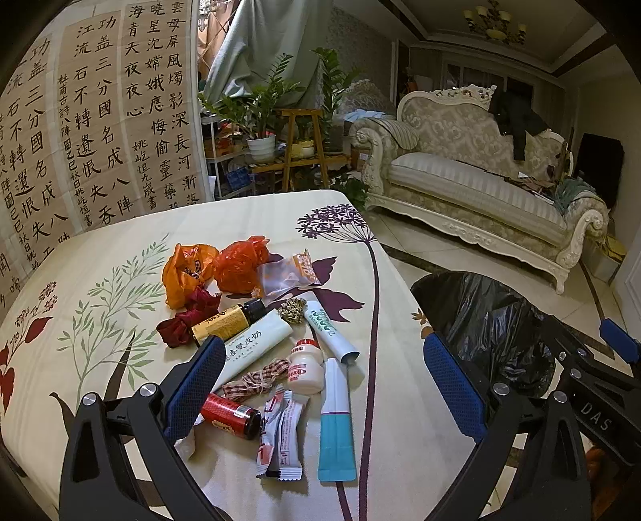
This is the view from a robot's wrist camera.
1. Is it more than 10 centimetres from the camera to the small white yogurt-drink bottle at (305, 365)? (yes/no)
yes
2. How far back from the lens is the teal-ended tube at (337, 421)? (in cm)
14.4 centimetres
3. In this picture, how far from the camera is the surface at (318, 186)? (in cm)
141.2 centimetres
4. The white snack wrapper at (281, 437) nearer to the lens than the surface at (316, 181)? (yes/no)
yes
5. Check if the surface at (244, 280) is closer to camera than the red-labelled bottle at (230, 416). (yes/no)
no
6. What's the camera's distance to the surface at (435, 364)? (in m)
0.094 metres
